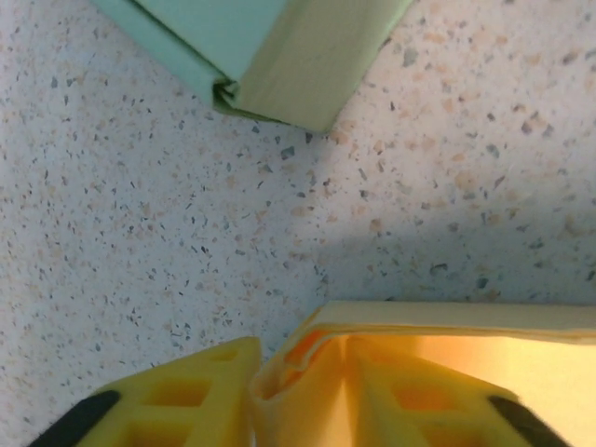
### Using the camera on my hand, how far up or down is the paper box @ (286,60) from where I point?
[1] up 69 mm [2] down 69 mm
[1] up 69 mm

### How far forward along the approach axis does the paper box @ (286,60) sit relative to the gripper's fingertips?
5 mm

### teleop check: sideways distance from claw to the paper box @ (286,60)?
left 3 mm

